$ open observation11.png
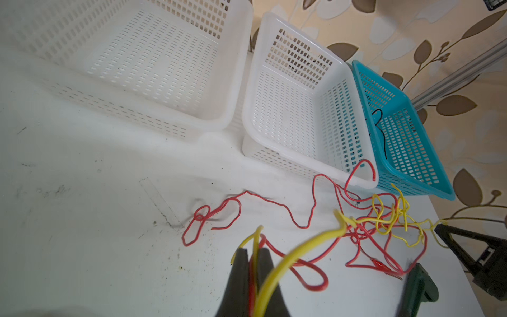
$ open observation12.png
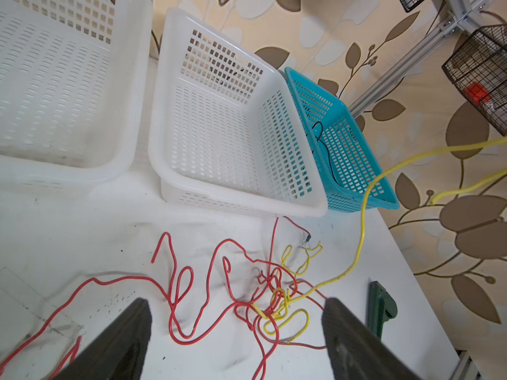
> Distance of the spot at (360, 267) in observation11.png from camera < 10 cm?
no
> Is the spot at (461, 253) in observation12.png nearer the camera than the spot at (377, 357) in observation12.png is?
no
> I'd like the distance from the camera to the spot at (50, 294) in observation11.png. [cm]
17.2 cm
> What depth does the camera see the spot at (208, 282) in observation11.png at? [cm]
23.0 cm
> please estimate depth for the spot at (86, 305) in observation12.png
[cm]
19.3 cm
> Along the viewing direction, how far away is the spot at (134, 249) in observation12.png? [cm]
24.0 cm
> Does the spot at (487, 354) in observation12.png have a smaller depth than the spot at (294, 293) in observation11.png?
no
